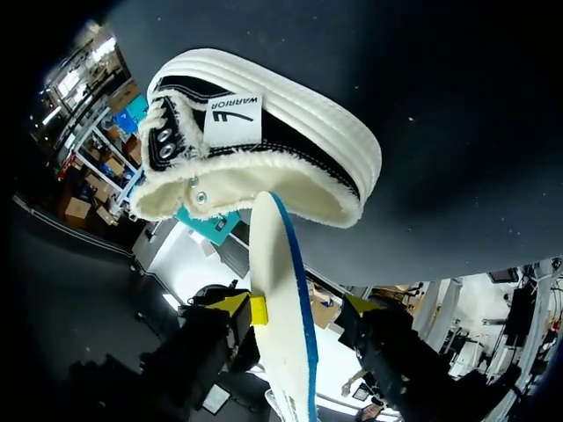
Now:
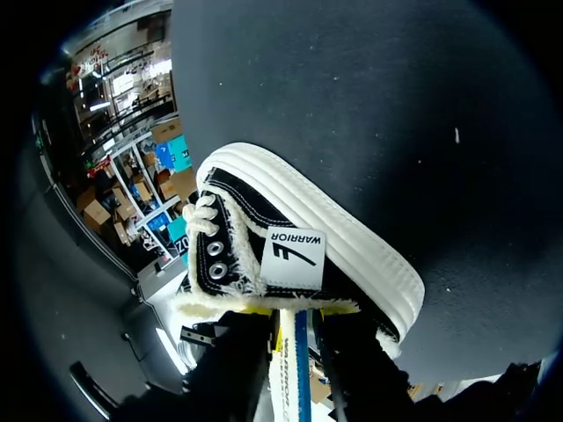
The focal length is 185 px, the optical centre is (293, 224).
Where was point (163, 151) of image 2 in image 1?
[124, 118]
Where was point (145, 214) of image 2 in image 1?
[123, 186]
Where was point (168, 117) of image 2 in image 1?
[122, 87]
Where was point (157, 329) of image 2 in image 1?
[164, 295]
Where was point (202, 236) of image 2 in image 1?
[153, 131]
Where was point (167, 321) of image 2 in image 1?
[172, 283]
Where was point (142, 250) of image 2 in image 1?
[129, 223]
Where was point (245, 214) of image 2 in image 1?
[190, 99]
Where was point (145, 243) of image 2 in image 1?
[131, 216]
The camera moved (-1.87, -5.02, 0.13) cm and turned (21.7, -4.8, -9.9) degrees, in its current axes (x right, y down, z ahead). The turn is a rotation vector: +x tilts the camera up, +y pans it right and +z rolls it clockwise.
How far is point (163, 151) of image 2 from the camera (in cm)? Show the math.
In image 1: (124, 118)
Lens distortion: too large to triangulate
Depth ≈ 112.1 cm
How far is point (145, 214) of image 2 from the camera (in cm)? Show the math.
In image 1: (123, 186)
Lens distortion: too large to triangulate
Depth ≈ 210.6 cm
